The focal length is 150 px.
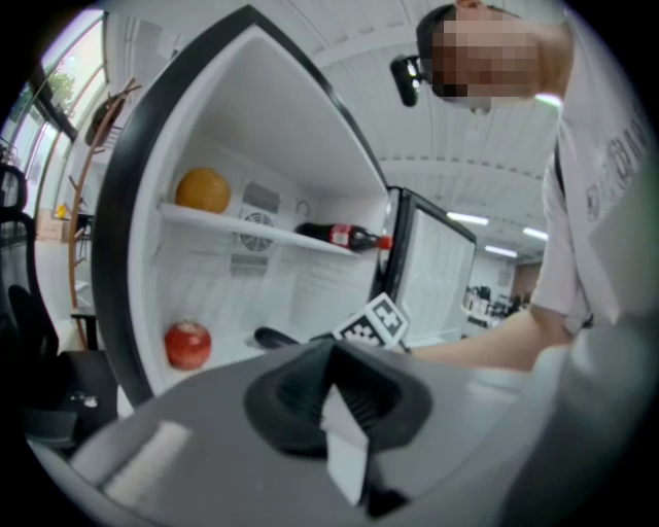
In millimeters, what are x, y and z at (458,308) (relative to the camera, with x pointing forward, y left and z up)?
(451, -458, -161)

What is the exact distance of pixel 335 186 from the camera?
0.34 m

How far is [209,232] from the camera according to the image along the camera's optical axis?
23.3 cm

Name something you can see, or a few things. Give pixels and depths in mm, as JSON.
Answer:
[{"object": "fridge door", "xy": [431, 278], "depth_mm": 395}, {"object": "eggplant", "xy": [274, 337], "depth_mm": 326}]

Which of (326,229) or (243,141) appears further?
(326,229)

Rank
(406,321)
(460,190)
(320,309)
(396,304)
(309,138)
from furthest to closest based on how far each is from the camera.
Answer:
1. (460,190)
2. (320,309)
3. (396,304)
4. (406,321)
5. (309,138)

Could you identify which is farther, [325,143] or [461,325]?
[461,325]

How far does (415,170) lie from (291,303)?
2.82 meters

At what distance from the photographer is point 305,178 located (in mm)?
324

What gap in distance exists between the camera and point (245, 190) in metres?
0.27

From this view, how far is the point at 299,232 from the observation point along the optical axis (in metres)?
0.40

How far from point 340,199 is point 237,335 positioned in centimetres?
42.6

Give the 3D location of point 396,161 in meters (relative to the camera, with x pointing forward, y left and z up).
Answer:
(2.206, -1.109, 1.715)

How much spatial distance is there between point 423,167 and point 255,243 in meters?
2.82

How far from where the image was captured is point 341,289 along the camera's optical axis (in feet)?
1.28

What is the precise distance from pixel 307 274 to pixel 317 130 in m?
0.35

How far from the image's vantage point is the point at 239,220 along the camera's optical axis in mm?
126

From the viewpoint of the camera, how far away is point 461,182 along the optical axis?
2.13 m
